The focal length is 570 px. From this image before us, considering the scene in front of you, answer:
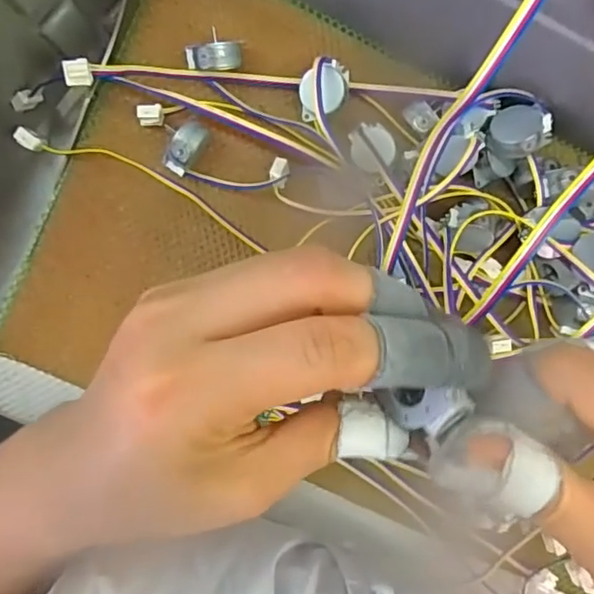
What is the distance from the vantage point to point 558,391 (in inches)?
5.87

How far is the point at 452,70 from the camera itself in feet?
0.978

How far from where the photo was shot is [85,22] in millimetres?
311

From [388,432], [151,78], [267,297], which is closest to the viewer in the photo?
[267,297]

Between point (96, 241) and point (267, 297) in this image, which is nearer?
point (267, 297)

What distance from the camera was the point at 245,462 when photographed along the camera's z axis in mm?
156

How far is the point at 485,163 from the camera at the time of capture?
0.300 m

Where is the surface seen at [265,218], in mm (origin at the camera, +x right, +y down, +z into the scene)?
(-18, -44, 320)

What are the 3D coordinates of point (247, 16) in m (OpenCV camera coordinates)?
(-0.026, -0.149, 0.302)

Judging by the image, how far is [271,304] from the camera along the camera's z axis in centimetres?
14.2

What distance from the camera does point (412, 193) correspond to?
0.223 m

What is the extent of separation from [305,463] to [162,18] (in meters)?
0.256

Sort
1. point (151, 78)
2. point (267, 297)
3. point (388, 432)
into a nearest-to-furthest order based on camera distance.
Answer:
point (267, 297), point (388, 432), point (151, 78)

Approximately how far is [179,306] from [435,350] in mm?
65

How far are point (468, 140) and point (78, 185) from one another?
0.669 feet

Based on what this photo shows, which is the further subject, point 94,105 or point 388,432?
point 94,105

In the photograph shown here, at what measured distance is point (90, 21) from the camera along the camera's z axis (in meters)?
0.313

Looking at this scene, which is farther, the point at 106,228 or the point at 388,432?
the point at 106,228

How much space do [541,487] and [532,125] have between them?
7.64 inches

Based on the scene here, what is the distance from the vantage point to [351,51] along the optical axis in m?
0.306

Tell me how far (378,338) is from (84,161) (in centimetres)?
22.9

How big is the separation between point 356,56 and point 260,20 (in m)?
0.055

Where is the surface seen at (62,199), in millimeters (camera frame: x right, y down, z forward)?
(-126, -52, 305)
